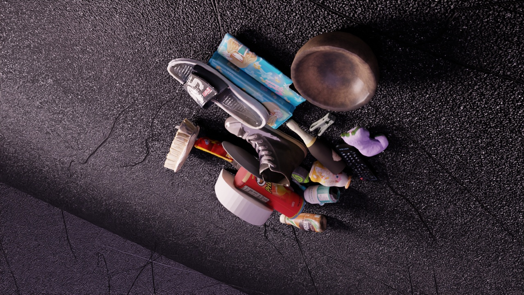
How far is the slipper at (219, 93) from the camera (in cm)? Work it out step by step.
Edge pixels: (170, 60), (261, 127)
True size parallel to the image plane: about 26.2 cm
Apparent size = sqrt((261 - 170)^2 + (127 - 60)^2) = 113 px
Focal length: about 380 px
Distance = focal length * true size / apparent size = 380 * 26.2 / 113 = 88.1 cm
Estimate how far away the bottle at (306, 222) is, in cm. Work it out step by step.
Edge pixels: (279, 218), (326, 224)
True size parallel to the image plane: about 16.6 cm
Apparent size = sqrt((326 - 279)^2 + (224 - 218)^2) = 47 px
Distance = focal length * true size / apparent size = 380 * 16.6 / 47 = 134.2 cm
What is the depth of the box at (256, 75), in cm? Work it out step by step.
Edge pixels: (220, 42), (292, 114)
True size parallel to the image plane: about 23.1 cm
Apparent size = sqrt((292 - 220)^2 + (114 - 42)^2) = 102 px
Distance = focal length * true size / apparent size = 380 * 23.1 / 102 = 86.1 cm
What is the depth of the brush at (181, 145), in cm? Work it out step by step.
Edge pixels: (191, 121), (168, 168)
True size parallel to the image plane: about 16.3 cm
Apparent size = sqrt((191 - 168)^2 + (168 - 121)^2) = 52 px
Distance = focal length * true size / apparent size = 380 * 16.3 / 52 = 119.1 cm
